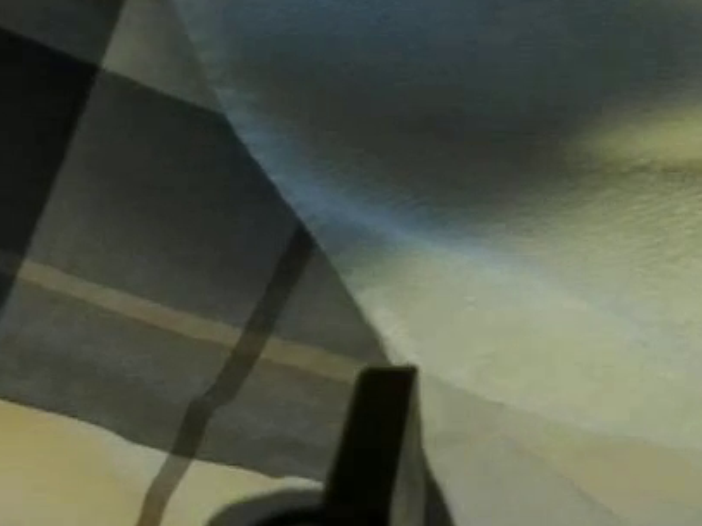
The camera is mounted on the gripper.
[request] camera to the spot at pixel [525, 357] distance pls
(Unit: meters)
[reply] approximately 0.382 meters
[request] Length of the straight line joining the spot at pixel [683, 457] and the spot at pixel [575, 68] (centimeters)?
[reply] approximately 14.9 centimeters
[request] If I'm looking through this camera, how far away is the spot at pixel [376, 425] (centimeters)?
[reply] approximately 14.1 centimeters
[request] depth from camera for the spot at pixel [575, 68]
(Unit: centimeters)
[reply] approximately 33.0 centimeters
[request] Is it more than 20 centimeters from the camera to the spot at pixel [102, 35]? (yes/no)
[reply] yes
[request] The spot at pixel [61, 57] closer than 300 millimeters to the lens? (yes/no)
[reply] no
